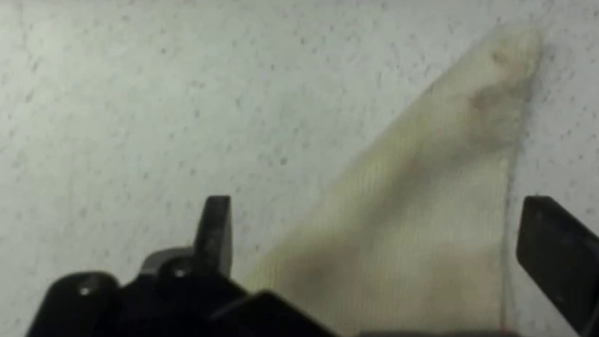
Let me know the depth of the towel near <428, 238>. In millimeters, please. Tell me briefly.
Answer:
219mm, roughly.
Find the depth of the spot at <222, 301>. In millimeters, please. Tell me briefly.
Answer:
Roughly 99mm from the viewpoint.
How far away from the viewer does the spot at <362, 84> sit (millimeters)? Tell me briefly.
Answer:
Roughly 222mm from the viewpoint.
